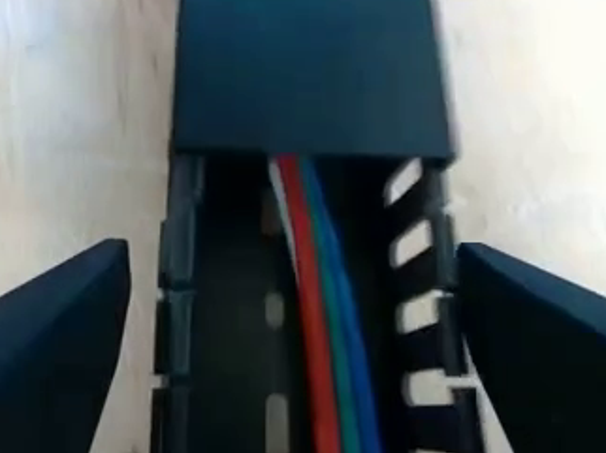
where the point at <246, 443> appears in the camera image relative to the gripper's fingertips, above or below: Below.
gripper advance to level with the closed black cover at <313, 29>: 2.1 cm.
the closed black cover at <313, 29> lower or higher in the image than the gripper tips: Higher.
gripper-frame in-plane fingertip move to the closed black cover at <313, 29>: Right by 0.4 cm, up by 4.0 cm.
